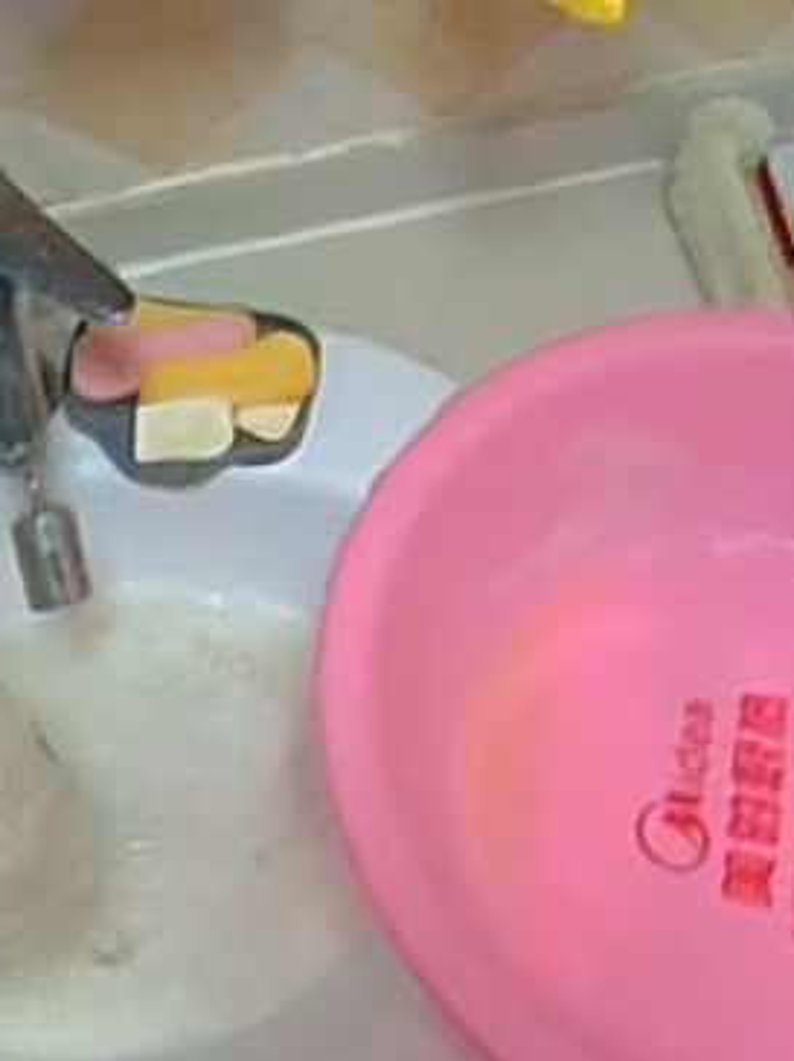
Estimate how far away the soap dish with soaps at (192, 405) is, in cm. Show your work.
Edges: (64, 393), (317, 393)
True size ~ 12.4 cm
Size in the image = 317 - 64 = 253 px
Focal length ~ 1620 px
Depth = focal length * true size / size in the image = 1620 * 12.4 / 253 = 79.4 cm
